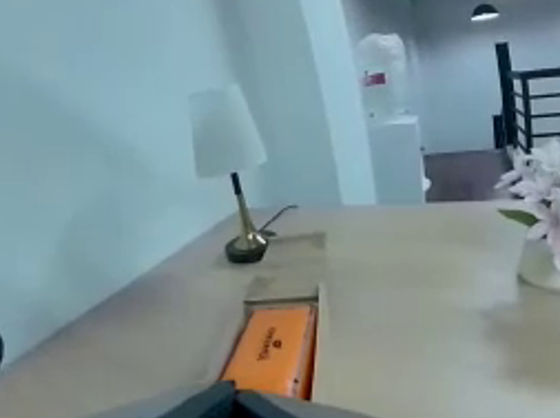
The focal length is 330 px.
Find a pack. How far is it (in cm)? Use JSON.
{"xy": [268, 350], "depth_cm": 34.4}
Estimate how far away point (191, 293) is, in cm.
67.6
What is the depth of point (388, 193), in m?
1.77
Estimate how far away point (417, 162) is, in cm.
167.0
